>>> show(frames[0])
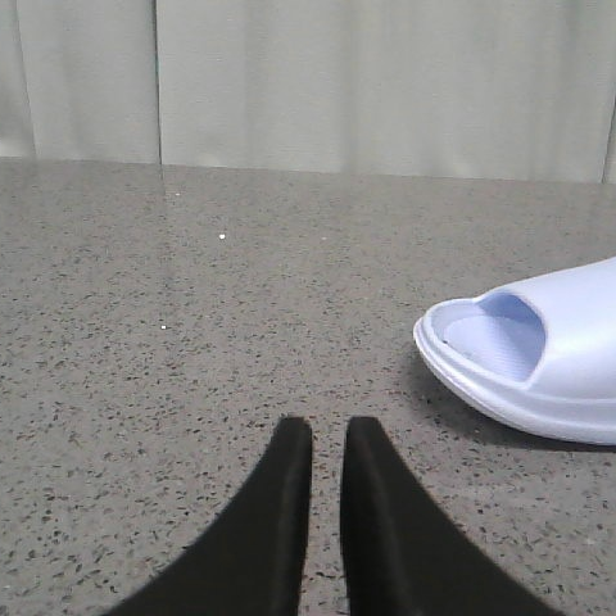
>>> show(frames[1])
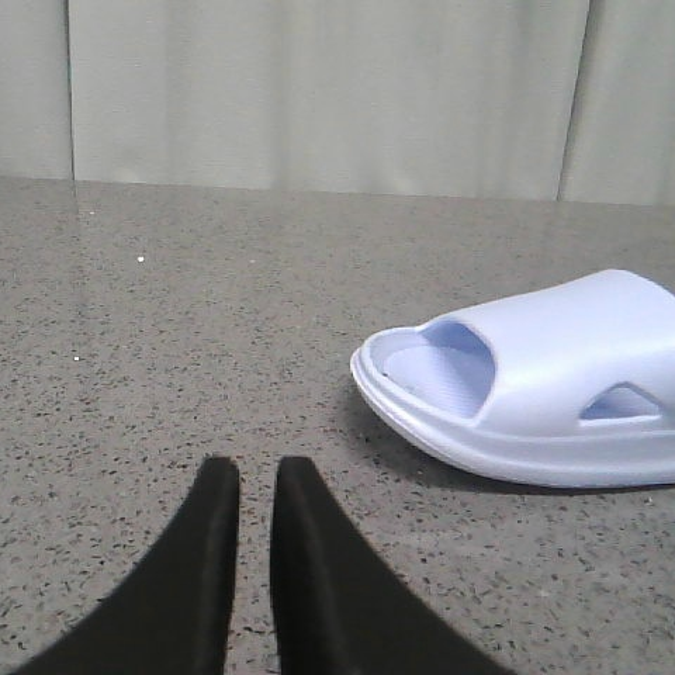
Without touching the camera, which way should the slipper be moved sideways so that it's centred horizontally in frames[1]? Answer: left
